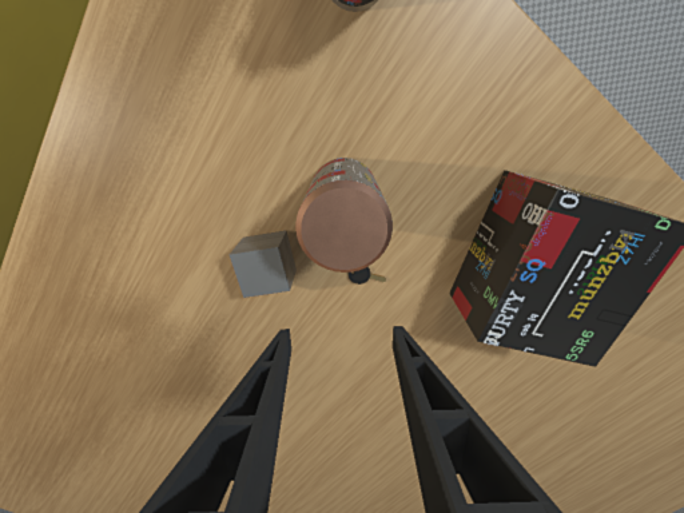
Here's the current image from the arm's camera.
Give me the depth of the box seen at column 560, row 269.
26.4cm
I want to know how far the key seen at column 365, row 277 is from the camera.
36.4cm
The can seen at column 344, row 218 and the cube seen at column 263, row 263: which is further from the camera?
the cube
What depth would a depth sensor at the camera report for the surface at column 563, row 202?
24.2cm
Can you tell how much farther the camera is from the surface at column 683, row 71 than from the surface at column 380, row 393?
40.6cm
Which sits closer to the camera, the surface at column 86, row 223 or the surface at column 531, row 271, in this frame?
the surface at column 531, row 271
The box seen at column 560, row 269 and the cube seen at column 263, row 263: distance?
25.7cm
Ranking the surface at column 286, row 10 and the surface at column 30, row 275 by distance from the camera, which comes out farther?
the surface at column 30, row 275
